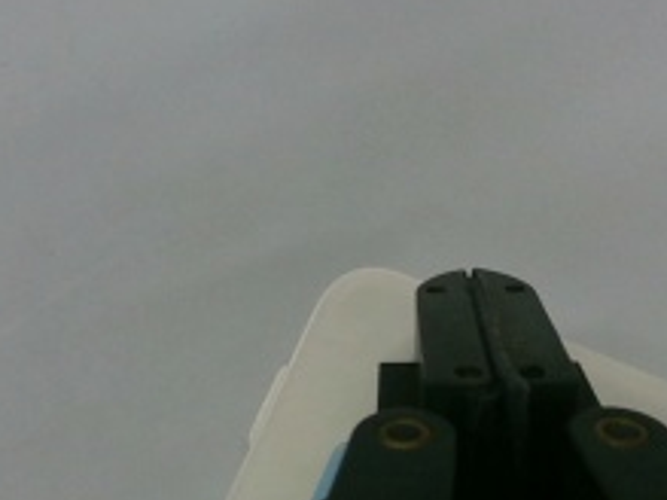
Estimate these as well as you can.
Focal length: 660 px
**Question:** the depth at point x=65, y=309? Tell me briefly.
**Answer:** Depth: 17.3 centimeters.

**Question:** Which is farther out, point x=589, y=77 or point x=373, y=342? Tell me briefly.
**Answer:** It would be point x=589, y=77.

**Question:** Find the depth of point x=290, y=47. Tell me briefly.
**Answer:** Point x=290, y=47 sits about 17.6 centimeters away.

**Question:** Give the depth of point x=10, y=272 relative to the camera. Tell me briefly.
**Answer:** Estimated at 18.0 centimeters.

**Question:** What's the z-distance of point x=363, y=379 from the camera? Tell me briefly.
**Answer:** It's about 11.9 centimeters away.

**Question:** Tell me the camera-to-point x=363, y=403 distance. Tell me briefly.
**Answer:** I'd say 11.8 centimeters.

